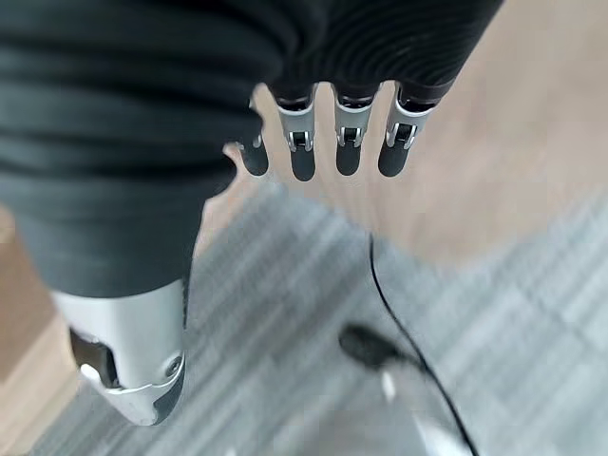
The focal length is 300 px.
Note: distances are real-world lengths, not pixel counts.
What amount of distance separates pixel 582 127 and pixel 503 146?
0.147 feet

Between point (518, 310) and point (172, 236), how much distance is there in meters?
0.672

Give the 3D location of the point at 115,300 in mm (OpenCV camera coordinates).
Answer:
(-39, 13, 69)

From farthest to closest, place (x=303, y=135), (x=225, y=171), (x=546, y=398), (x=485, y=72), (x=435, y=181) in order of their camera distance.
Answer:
(x=546, y=398)
(x=435, y=181)
(x=485, y=72)
(x=303, y=135)
(x=225, y=171)

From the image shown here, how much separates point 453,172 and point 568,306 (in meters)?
0.484

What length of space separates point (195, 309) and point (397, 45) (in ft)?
2.293

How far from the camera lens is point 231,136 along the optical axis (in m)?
0.063

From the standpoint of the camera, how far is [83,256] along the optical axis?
5.9cm

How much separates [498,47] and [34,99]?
0.625 ft

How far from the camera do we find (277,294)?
654mm

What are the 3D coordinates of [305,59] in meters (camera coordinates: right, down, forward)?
(0.004, -0.040, 0.066)

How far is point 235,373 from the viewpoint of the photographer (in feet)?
2.113

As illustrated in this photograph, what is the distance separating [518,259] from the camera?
568 millimetres

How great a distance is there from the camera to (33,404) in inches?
26.17

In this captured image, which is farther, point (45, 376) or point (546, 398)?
point (45, 376)

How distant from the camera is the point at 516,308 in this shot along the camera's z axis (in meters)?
0.553

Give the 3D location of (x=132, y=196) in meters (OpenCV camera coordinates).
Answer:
(-0.028, -0.008, 0.053)

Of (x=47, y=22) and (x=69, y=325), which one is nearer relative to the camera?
(x=47, y=22)

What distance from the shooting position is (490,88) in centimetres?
17.1

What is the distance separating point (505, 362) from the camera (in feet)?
1.774

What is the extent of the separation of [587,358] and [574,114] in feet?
1.908

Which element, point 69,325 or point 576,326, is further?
point 576,326

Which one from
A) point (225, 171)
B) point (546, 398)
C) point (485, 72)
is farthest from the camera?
point (546, 398)
